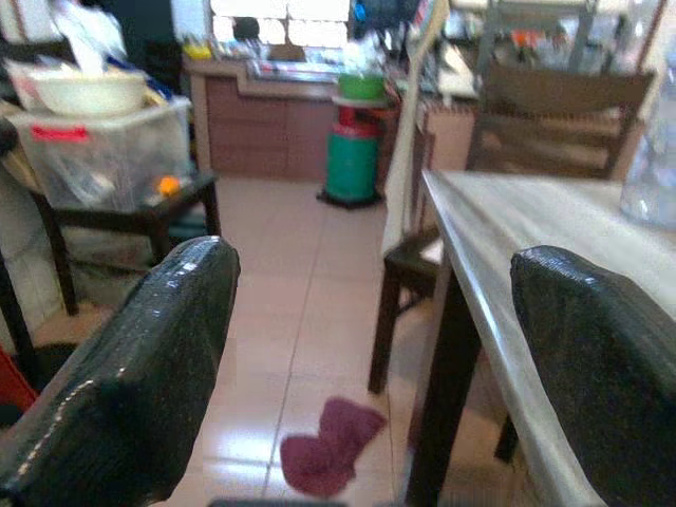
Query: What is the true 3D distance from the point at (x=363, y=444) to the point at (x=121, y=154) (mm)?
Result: Estimated: 913 mm.
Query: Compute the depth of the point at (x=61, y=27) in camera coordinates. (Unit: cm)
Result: Looks like 130.8 cm.
